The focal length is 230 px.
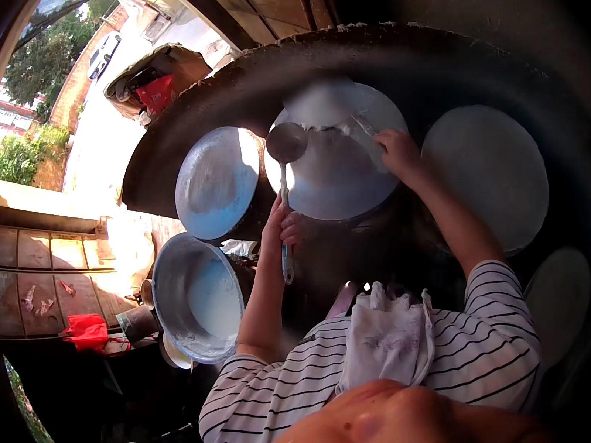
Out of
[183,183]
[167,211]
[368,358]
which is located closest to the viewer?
[368,358]

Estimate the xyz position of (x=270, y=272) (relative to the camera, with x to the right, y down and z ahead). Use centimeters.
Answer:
(-4.7, 9.7, 41.8)

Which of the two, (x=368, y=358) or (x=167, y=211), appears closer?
(x=368, y=358)

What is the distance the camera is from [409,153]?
1.269 ft

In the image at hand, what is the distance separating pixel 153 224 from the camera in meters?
2.122

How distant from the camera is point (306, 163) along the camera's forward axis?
0.545m

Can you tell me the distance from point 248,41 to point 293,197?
1.838m

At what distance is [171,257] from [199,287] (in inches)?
7.82

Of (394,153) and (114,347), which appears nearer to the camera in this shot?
(394,153)

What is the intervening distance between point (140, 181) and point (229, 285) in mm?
619

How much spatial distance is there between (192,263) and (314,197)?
753 mm

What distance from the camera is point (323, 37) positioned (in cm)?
45.7

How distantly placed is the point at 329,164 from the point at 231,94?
51.1 cm

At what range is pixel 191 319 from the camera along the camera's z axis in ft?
3.155

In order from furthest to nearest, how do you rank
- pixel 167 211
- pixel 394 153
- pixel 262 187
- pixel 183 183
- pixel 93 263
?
pixel 93 263 > pixel 167 211 > pixel 183 183 > pixel 262 187 > pixel 394 153

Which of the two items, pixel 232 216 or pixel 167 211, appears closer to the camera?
pixel 232 216

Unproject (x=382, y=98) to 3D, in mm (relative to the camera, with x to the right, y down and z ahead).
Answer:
(218, -305, 476)

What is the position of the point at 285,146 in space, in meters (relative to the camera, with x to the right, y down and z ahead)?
(-0.022, -0.167, 0.489)

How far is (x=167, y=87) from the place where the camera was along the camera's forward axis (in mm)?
1198

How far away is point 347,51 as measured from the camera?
50.4 centimetres

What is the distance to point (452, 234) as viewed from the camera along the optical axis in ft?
1.069

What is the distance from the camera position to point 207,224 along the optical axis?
26.28 inches

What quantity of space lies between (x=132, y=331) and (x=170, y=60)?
2.099m
